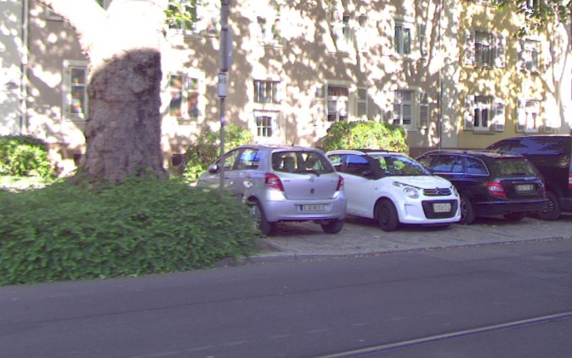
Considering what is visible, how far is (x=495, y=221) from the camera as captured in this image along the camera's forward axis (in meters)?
12.6

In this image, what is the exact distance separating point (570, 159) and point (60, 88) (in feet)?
50.3

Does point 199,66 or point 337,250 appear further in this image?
point 199,66

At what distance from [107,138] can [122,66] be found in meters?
1.08

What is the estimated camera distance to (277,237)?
10290mm

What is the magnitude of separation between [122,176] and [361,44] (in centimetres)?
1834

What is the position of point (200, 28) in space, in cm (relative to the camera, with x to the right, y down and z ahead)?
(-308, -518, 2296)

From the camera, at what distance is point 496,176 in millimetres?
12466

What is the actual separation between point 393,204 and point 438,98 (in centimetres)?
1810

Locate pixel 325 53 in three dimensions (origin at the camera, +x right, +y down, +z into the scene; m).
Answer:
(1.58, -4.85, 25.63)

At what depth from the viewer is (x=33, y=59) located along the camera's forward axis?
66.6 ft

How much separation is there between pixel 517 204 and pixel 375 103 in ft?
48.6

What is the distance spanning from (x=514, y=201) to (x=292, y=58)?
46.0 ft

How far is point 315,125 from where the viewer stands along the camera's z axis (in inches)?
1007

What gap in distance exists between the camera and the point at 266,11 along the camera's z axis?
953 inches

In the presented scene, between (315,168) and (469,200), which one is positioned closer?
(315,168)

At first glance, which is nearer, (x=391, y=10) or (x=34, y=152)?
(x=34, y=152)

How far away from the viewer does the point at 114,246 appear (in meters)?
8.05

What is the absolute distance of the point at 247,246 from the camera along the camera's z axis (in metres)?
8.91

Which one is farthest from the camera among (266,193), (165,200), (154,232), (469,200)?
(469,200)

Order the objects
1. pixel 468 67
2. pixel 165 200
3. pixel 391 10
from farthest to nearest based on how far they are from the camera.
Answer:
pixel 468 67 → pixel 391 10 → pixel 165 200

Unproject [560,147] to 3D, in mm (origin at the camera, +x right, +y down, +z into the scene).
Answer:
(5924, -647, 13739)

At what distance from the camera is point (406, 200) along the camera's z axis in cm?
1157
